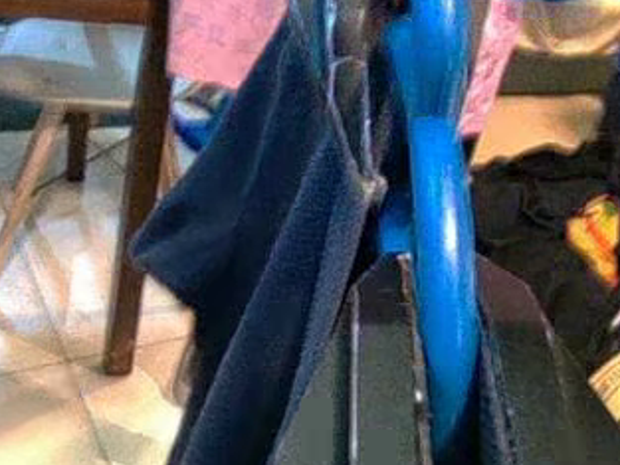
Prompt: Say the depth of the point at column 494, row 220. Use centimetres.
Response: About 67.5 cm.

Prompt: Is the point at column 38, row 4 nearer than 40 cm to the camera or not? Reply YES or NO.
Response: NO.

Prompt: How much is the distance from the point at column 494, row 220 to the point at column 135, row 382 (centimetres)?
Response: Roughly 75.8 cm.

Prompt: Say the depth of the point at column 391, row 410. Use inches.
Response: It's roughly 2.9 in from the lens.

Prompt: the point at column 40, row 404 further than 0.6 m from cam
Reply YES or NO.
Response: YES.

